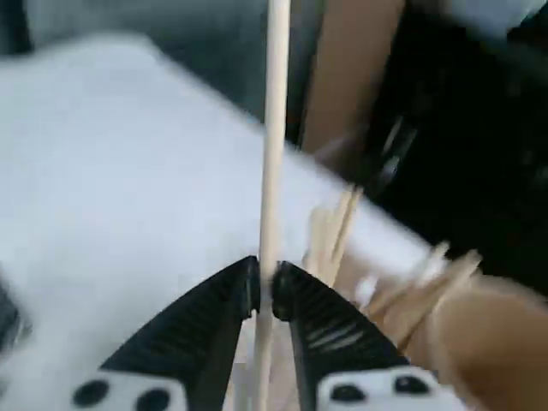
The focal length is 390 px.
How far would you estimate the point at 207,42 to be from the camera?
2.894ft

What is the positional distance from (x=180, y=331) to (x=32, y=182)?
16.01 inches

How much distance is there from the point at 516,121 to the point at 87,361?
0.540 m

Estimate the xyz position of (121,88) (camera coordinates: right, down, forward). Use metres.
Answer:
(-0.237, -0.172, 0.569)

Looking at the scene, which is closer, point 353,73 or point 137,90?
point 137,90

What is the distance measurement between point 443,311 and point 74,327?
28.9cm

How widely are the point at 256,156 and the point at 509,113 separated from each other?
330 millimetres

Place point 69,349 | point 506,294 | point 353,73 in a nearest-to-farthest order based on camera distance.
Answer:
point 506,294, point 69,349, point 353,73

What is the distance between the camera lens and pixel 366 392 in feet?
0.248

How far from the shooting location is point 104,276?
0.360 meters

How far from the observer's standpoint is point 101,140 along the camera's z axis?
1.595ft

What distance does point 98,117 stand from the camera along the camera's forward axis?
515mm

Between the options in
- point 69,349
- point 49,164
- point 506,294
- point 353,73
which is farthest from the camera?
point 353,73

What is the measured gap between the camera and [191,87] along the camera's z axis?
61.2 cm

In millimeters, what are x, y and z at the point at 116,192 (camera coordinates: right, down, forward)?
(-186, -15, 433)

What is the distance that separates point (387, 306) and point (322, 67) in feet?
3.262

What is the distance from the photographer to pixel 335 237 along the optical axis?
0.699 feet

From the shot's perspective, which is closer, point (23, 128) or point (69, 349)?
point (69, 349)

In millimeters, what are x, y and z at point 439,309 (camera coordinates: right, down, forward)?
(76, 50, 188)

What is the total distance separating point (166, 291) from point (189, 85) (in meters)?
0.375

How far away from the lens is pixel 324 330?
0.100 m

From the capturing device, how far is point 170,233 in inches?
16.12

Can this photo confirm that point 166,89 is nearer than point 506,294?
No
